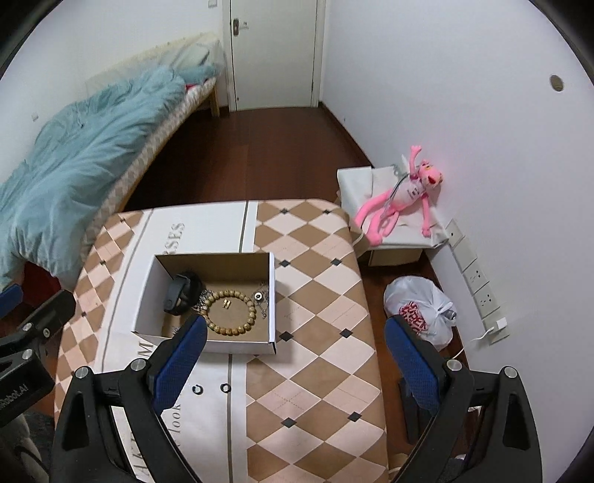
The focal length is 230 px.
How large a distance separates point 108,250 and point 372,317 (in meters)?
0.820

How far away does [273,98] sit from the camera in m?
1.957

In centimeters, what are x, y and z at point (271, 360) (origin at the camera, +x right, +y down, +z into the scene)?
(-3.1, 14.3, 27.8)

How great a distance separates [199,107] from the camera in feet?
6.123

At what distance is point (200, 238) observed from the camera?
399 millimetres

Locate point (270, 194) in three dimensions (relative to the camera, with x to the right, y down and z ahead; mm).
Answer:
(-132, -304, 1174)

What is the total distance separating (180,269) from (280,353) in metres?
0.191

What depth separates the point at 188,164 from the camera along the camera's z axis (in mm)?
1370

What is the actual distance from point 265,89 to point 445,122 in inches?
75.95

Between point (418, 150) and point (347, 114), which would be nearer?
point (418, 150)

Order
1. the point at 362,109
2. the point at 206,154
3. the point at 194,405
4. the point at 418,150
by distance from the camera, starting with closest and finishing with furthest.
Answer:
the point at 194,405 → the point at 418,150 → the point at 362,109 → the point at 206,154

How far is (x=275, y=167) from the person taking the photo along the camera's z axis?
1.336m

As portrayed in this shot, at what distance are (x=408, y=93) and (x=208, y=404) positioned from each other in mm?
1180

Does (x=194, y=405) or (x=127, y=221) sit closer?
(x=194, y=405)

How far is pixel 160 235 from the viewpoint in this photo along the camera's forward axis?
0.402 meters

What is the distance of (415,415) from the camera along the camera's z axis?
0.524 m

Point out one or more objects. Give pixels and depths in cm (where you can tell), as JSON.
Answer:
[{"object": "open cardboard box", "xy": [149, 294], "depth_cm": 26.5}, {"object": "wooden bead bracelet", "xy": [232, 313]}, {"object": "small pendant", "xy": [259, 295], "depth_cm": 33.1}, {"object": "plastic bag", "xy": [420, 316], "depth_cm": 57.9}, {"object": "pink plush toy", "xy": [405, 193], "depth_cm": 75.7}, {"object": "black wristband", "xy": [177, 294], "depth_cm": 27.5}]

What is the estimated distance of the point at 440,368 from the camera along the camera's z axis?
6.3 centimetres
